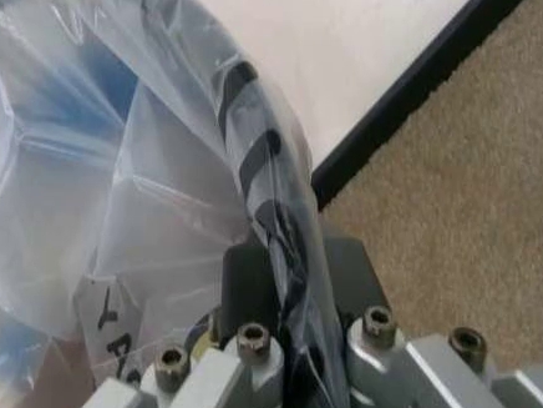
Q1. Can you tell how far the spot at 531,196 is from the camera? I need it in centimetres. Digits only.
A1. 41.9

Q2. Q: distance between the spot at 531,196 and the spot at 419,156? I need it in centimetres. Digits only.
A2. 11.7

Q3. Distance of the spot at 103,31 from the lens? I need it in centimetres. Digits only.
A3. 13.1

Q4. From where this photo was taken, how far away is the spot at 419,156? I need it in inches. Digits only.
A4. 19.4

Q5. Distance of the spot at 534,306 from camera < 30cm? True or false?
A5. False.

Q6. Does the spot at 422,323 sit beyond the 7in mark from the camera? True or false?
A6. True.

